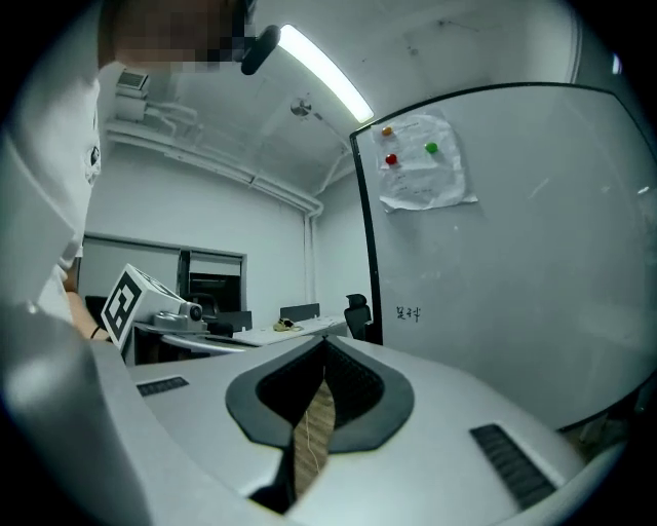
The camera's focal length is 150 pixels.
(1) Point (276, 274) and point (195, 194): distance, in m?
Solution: 1.68 m.
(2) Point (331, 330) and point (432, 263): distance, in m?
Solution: 2.16 m.
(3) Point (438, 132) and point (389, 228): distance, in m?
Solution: 0.28 m.
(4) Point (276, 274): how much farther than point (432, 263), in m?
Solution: 2.15 m.
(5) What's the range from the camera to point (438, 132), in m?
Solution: 0.27 m.
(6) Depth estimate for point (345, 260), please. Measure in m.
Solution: 2.69 m.
